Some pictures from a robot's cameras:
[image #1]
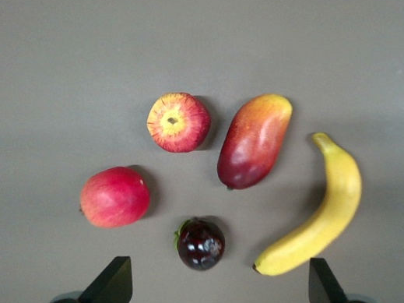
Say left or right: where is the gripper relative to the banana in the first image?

left

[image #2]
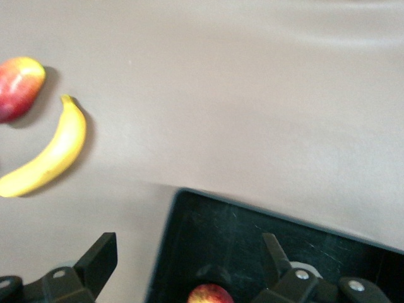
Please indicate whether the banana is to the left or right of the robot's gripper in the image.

left

